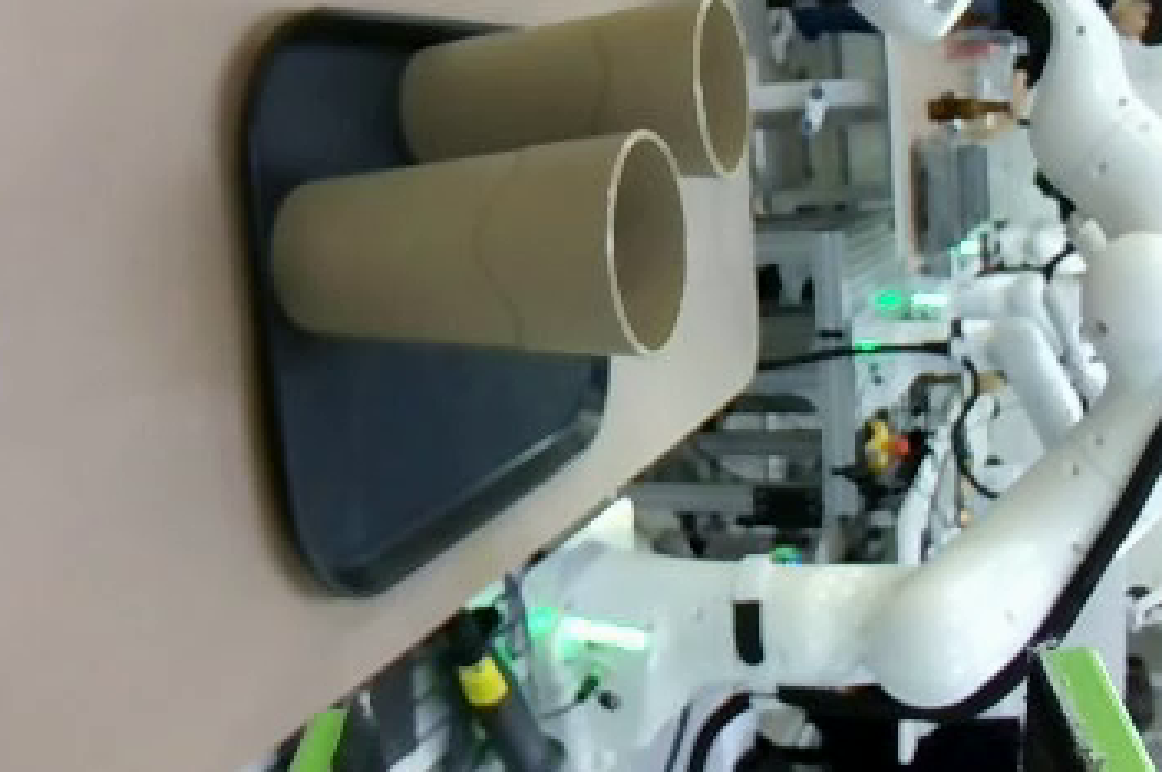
**How long is the cup seen at (552,245) physically? A rough figure will do.**
17 cm.

**For the cup seen at (552,245), is its width over 20 cm? Write 1 for yes and 0 for no.**
0

